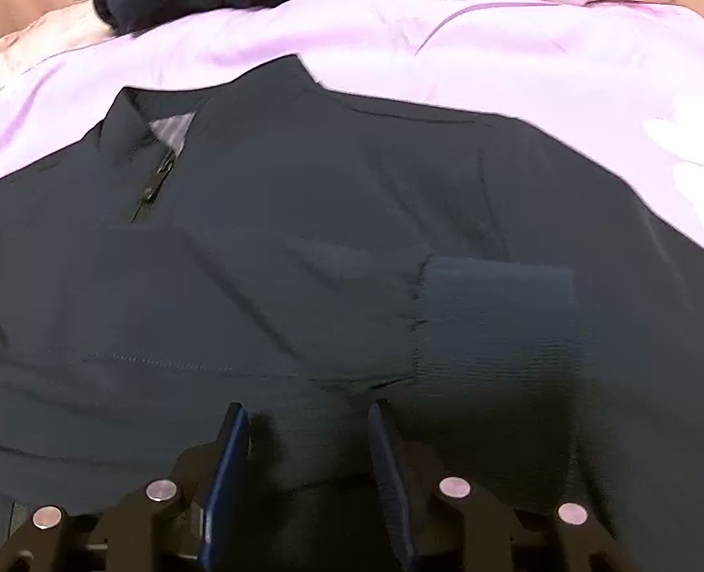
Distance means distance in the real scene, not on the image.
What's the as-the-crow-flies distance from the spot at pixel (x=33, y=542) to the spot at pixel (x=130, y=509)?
around 2.3 cm
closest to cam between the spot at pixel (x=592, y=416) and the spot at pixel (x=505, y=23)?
the spot at pixel (x=592, y=416)
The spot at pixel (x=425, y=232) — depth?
around 17.1 cm
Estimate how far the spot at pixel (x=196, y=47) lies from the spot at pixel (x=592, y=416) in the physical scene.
around 44.9 cm
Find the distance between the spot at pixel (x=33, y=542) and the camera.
around 4.5 cm
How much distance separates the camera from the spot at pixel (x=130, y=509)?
around 6.2 cm
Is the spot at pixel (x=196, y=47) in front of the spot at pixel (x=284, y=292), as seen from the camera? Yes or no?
no
